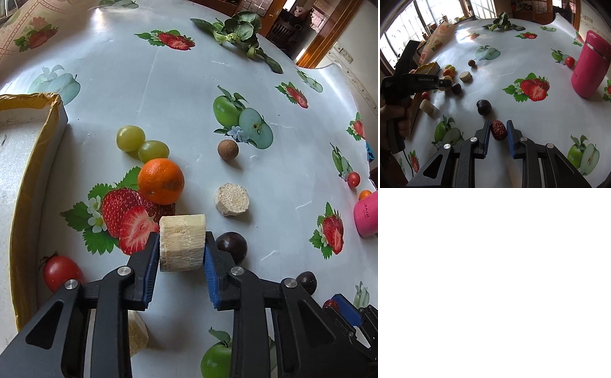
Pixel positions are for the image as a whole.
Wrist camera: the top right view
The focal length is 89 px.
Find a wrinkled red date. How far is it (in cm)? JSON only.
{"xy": [498, 131], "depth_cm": 11.3}
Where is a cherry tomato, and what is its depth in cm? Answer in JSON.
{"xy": [569, 61], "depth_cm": 16.2}
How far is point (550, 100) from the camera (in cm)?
14.3
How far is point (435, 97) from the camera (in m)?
0.22
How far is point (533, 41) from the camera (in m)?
0.26
